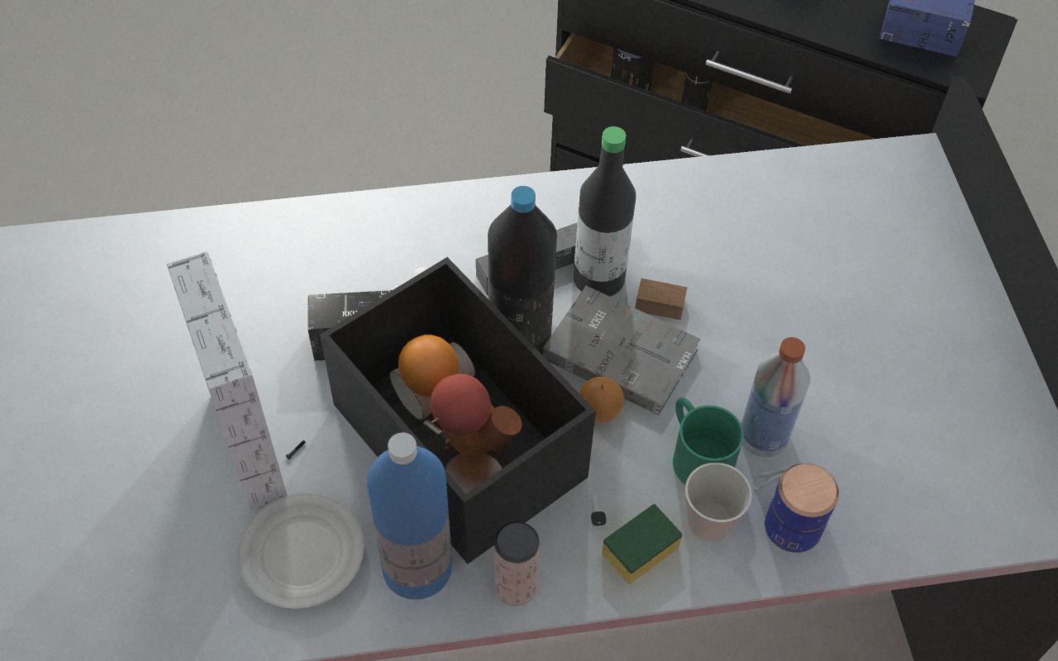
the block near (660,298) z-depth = 1.9 meters
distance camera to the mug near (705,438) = 1.8 meters
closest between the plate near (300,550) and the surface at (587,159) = the plate near (300,550)
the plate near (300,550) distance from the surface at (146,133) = 1.8 meters
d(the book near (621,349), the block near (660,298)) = 0.1 meters
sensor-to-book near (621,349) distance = 1.8 meters
